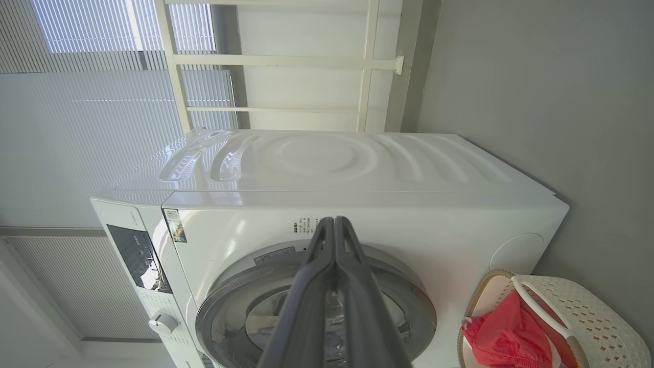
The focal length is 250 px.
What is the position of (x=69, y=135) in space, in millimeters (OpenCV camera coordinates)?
(-1217, -225, 1134)

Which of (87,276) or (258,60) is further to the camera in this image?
(87,276)

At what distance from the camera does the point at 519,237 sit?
404 mm

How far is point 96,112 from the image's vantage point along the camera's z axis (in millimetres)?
1099

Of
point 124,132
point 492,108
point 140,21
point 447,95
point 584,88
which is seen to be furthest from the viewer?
point 124,132

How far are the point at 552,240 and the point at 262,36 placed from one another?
42.77 inches

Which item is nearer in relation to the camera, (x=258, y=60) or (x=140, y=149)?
(x=258, y=60)

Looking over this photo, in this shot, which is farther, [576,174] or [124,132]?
[124,132]

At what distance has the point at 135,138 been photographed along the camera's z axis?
1.162 meters

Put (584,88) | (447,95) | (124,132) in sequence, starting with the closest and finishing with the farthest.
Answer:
1. (584,88)
2. (447,95)
3. (124,132)

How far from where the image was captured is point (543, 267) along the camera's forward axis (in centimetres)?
45.6

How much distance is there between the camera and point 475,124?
0.671 m

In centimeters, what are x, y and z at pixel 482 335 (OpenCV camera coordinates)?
(27.4, 26.8, 42.8)

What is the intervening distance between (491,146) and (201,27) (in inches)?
42.31

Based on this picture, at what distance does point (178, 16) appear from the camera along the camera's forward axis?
3.033 feet

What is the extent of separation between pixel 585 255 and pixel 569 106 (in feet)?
0.845

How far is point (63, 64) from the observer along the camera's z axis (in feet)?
3.292

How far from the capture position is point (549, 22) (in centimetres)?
45.7

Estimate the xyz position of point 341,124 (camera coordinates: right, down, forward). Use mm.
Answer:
(68, -268, 1147)

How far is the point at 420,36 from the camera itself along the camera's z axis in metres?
0.868

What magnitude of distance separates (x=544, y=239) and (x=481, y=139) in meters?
0.306

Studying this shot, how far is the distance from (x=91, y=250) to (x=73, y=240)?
0.355 ft

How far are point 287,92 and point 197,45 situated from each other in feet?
1.277
